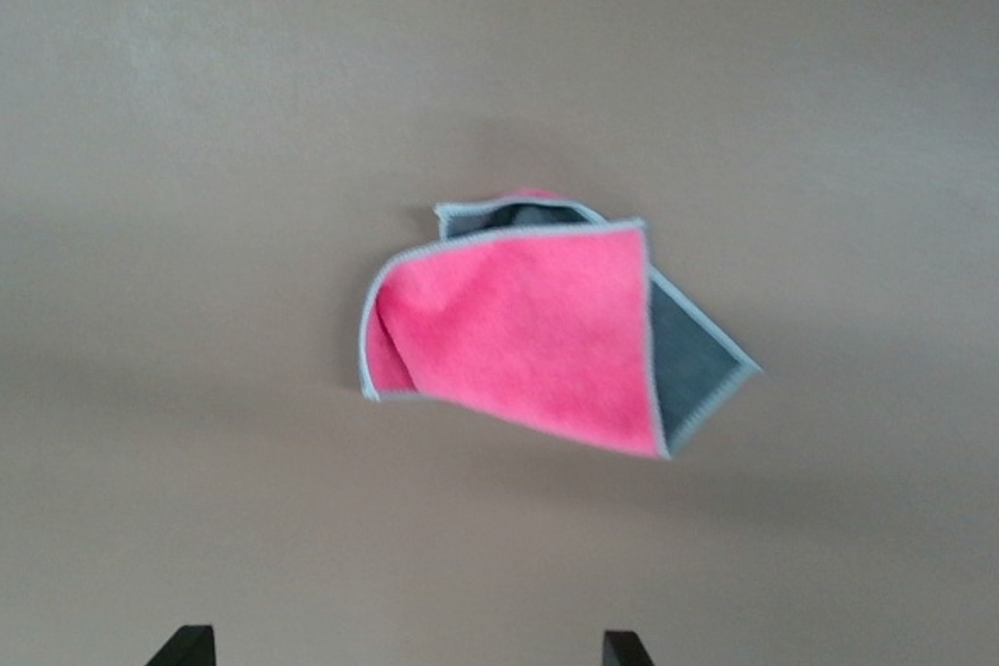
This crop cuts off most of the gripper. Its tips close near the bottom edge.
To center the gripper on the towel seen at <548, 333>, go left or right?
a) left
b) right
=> b
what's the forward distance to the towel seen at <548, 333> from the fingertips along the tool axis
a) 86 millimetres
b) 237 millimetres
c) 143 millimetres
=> b
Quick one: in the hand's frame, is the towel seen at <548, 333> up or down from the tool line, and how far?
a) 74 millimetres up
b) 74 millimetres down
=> a
